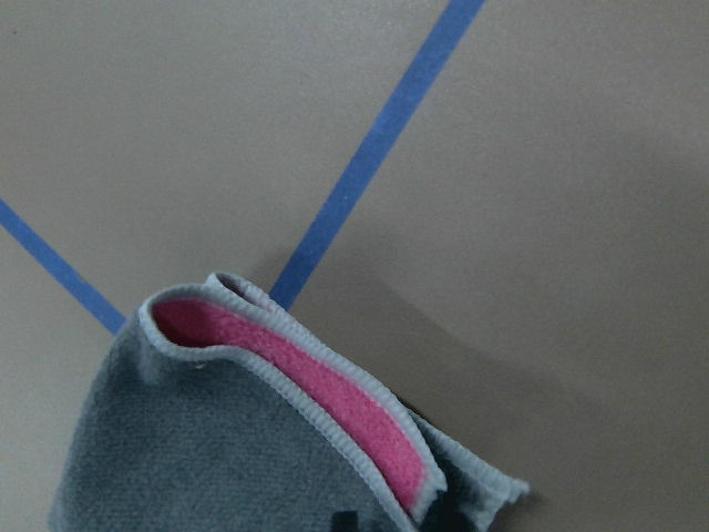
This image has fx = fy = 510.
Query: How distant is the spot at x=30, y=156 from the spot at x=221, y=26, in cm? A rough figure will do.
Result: 11
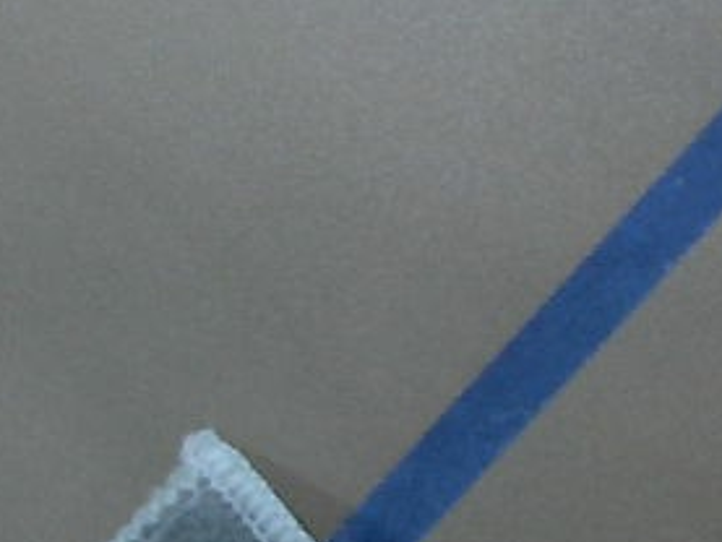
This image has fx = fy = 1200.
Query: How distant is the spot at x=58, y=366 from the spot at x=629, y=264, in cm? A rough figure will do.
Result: 9
